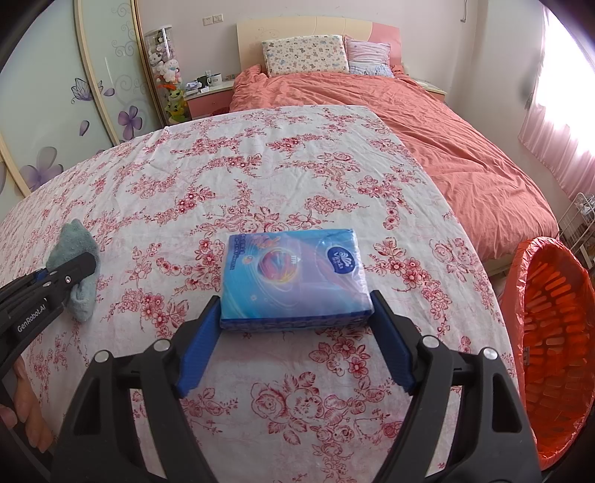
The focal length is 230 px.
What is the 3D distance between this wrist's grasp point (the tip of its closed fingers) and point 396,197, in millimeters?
118

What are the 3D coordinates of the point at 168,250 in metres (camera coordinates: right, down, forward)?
(-0.091, 0.005, 0.146)

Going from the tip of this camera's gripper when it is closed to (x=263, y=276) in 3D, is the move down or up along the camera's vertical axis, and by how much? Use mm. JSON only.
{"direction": "up", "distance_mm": 20}

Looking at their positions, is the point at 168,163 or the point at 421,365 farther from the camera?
the point at 168,163

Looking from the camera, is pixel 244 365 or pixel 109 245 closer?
pixel 244 365

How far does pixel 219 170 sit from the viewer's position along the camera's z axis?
20.1 cm

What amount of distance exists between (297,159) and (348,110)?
16.3 cm

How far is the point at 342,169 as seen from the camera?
0.19 m

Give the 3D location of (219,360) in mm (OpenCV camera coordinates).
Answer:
(-39, 61, 103)

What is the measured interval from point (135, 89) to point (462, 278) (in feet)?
7.29

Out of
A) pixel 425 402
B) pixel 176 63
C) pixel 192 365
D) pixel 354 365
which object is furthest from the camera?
pixel 176 63

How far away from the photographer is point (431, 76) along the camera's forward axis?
1701 mm

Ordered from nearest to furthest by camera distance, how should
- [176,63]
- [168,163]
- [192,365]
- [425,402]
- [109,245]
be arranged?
[425,402]
[192,365]
[109,245]
[168,163]
[176,63]

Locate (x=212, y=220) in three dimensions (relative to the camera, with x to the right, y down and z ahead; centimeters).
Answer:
(-6.1, -1.7, 16.2)

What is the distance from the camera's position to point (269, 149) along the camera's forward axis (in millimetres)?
219

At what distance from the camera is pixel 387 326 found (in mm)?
86

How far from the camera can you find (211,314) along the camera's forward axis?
0.314 ft

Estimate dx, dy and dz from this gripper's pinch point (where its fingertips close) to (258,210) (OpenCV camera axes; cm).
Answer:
(-2.8, -6.1, 3.7)

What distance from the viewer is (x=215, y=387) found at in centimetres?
9.4

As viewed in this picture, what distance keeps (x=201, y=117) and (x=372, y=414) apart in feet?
6.62

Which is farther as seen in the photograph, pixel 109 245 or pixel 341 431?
pixel 109 245

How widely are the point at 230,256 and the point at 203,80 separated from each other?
2.08 metres

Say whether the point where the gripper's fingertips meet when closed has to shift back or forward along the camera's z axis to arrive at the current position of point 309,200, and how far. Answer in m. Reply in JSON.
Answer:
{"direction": "forward", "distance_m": 0.041}

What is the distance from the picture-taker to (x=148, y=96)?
1442 mm

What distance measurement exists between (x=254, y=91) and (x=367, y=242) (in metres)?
1.36

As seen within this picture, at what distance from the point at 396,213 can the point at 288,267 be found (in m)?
0.10

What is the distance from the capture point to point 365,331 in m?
0.11
